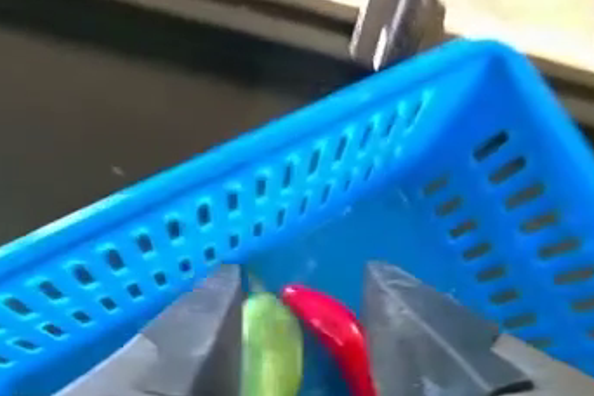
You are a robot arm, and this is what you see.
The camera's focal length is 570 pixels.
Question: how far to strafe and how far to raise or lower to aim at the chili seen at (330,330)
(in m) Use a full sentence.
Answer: Aiming the tool tip at the chili seen at (330,330) without moving forward requires 0.008 meters right and 0.031 meters down.

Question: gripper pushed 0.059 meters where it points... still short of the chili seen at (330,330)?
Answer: no

